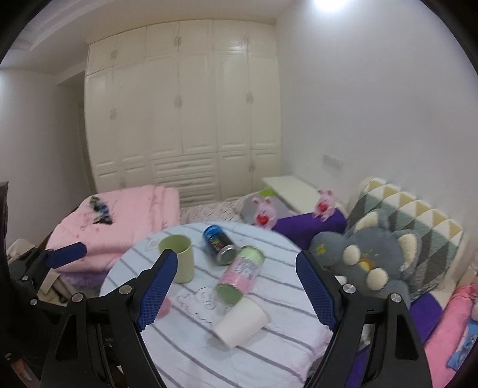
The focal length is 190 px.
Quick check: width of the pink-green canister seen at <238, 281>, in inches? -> 2.5 in
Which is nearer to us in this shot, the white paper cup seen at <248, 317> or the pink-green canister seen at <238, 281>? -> the white paper cup
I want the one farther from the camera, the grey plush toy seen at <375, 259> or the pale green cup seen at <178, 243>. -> the grey plush toy
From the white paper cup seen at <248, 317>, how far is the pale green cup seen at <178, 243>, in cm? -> 24.5 cm
